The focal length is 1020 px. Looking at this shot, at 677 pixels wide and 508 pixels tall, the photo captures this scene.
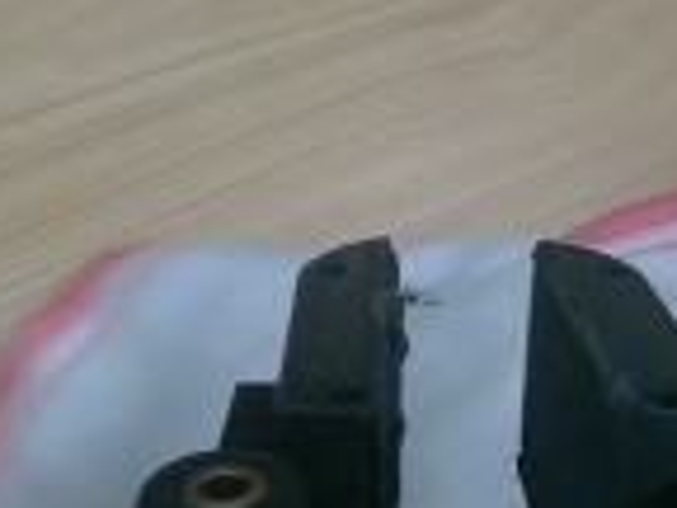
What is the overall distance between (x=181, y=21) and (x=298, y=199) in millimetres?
53

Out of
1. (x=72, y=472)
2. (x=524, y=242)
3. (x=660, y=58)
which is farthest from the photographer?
(x=660, y=58)

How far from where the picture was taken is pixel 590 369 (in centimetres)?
7.9

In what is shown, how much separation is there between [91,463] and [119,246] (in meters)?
0.043

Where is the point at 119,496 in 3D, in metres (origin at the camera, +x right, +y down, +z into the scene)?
(-0.036, 0.040, 0.166)

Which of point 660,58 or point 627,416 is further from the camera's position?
point 660,58

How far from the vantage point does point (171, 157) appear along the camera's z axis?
204 mm

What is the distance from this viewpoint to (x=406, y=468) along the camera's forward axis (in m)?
0.172

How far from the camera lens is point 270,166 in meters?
0.204

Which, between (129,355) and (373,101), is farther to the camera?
(373,101)

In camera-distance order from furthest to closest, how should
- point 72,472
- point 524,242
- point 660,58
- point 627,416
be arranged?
point 660,58
point 524,242
point 72,472
point 627,416

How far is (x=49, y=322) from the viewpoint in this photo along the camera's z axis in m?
0.182

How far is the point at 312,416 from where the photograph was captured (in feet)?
0.250

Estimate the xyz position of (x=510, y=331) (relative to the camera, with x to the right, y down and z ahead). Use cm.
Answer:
(3.2, 1.4, 18.7)

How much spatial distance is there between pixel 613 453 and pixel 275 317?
4.64 inches

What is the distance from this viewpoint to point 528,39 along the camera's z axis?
0.749ft

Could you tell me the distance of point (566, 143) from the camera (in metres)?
0.213

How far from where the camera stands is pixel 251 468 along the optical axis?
7.4 cm

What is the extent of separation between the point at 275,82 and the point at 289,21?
0.018m

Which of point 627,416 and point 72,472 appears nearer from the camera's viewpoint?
point 627,416

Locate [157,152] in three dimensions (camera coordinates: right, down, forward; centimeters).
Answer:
(-3.6, -2.0, 20.4)

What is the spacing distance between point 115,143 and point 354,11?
63 mm

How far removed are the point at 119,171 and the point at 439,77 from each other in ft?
0.232
